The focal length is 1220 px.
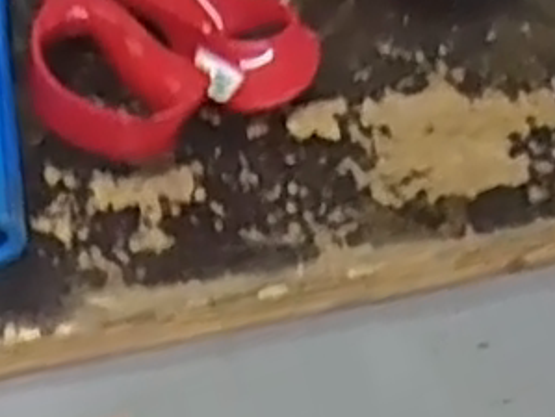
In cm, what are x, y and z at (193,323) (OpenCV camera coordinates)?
(-2.2, 3.1, 32.7)

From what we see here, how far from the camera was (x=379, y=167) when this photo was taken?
0.361 metres

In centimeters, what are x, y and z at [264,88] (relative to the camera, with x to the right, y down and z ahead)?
(-0.4, -3.6, 36.7)

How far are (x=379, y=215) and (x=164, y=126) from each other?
0.216 feet

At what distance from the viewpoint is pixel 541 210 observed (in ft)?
1.150

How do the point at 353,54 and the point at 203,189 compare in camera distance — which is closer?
the point at 203,189

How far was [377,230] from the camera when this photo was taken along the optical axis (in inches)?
13.45

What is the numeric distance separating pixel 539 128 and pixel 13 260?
0.163 metres

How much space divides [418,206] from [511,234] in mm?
28

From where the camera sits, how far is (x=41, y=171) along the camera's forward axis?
1.167ft

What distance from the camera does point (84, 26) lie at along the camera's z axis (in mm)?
378

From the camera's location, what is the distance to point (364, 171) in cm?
36.0

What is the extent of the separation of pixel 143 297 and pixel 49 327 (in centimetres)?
2.5

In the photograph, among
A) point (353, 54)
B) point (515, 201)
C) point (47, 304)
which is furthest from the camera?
point (353, 54)

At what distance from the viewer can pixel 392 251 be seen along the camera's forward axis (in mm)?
338

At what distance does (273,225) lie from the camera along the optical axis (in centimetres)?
34.2

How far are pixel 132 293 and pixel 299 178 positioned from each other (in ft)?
0.208

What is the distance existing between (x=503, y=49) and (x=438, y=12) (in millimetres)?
27

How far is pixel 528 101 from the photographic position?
1.261 feet

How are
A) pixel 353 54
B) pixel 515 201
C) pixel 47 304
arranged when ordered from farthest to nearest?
pixel 353 54
pixel 515 201
pixel 47 304

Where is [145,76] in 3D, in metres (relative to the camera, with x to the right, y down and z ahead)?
(-0.038, -0.039, 0.357)

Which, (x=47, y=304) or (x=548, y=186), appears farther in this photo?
(x=548, y=186)

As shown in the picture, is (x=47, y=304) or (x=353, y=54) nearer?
(x=47, y=304)
